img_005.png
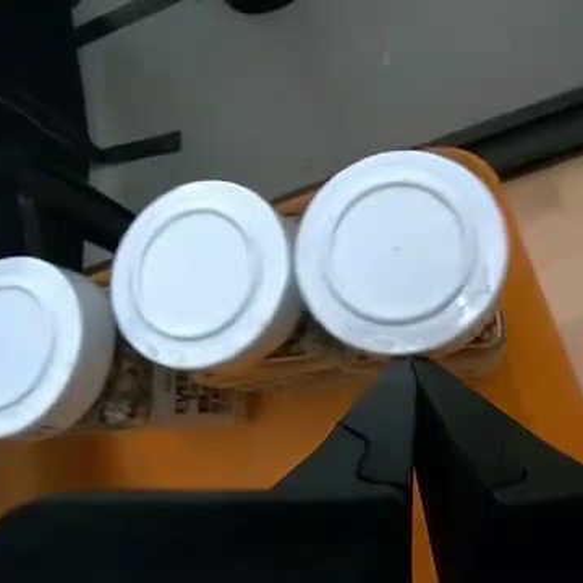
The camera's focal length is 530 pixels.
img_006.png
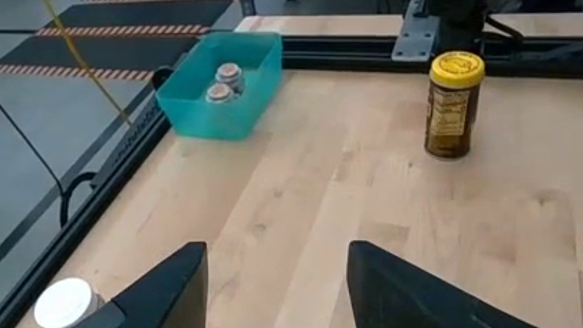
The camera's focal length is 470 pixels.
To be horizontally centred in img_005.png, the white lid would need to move left.
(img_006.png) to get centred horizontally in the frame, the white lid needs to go right.
